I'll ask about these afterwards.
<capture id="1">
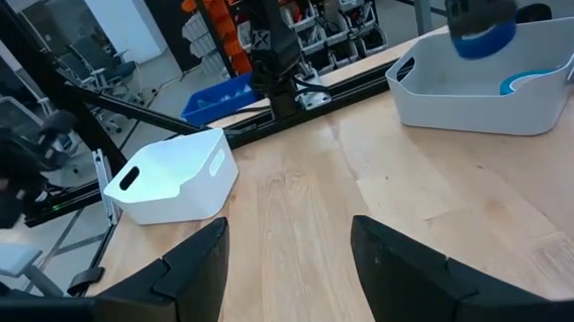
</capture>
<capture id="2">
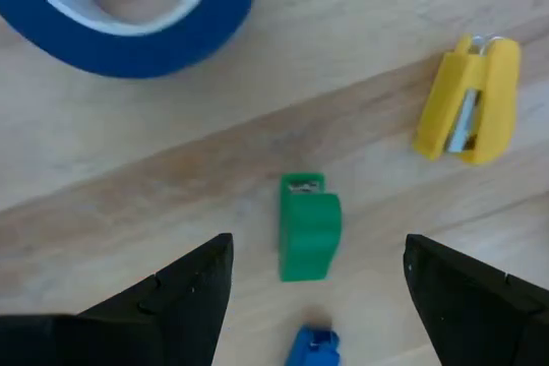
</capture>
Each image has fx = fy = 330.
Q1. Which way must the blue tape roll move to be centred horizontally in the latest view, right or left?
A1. right

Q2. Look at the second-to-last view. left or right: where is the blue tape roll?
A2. right

